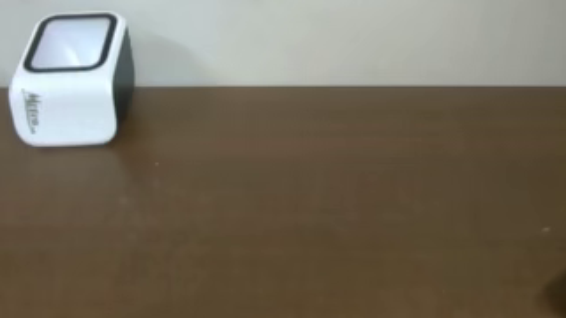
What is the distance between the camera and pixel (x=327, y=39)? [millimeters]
601 mm
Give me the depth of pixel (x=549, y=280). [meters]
0.347 m
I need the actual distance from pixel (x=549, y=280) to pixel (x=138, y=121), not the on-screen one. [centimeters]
40.1 cm
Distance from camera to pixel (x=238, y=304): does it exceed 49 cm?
no
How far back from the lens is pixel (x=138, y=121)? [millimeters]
577 mm
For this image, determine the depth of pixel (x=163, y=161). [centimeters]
50.3 cm
